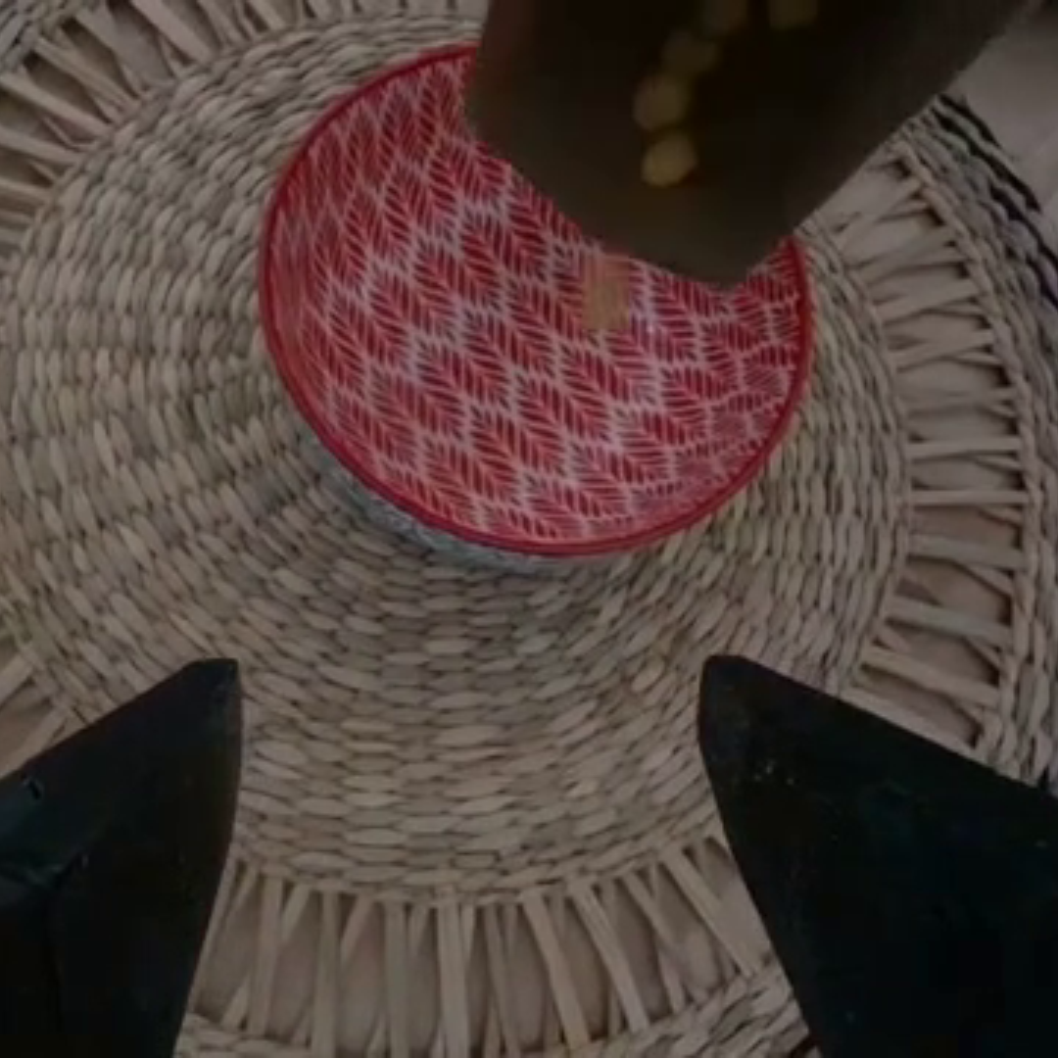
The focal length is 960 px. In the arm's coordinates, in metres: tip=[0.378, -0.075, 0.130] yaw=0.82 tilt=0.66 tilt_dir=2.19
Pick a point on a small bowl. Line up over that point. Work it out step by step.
Small bowl: at (480, 412)
Going straight down, the gripper lands at: (362, 769)
Error right in the image ≈ 0.019 m
Error up in the image ≈ 0.071 m
Image right, in the arm's axes = (cos(yaw), sin(yaw)) = (cos(0.82), sin(0.82)) = (0.682, 0.731)
Image up, in the arm's axes = (-sin(yaw), cos(yaw)) = (-0.731, 0.682)
Move = error right × image right + error up × image up = 0.019 × (0.682, 0.731) + 0.071 × (-0.731, 0.682) = (-0.039, 0.062) m
New position = tip + move = (0.378, -0.075) + (-0.039, 0.062) = (0.339, -0.013) m
Length of the move = √((-0.039)² + 0.062²) = 0.073 m
Already lined up (within 0.02 m)? 0.073 ≥ 0.02, so no
